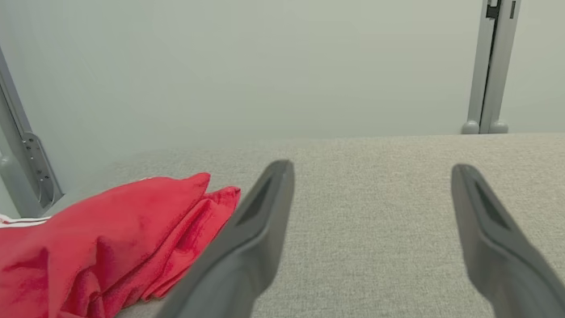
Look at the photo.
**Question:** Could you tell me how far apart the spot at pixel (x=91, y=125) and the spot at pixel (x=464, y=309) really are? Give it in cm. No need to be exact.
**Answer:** Approximately 89 cm.

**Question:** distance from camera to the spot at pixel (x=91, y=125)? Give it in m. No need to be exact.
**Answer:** Its depth is about 0.95 m.

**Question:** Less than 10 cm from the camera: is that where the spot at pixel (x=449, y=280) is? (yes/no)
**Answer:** No.

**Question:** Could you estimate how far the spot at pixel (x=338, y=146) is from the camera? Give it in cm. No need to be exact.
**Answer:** Estimated at 50 cm.

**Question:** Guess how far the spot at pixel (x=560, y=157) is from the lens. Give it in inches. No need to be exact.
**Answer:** 16 in or so.

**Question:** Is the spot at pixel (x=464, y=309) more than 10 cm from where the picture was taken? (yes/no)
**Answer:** Yes.

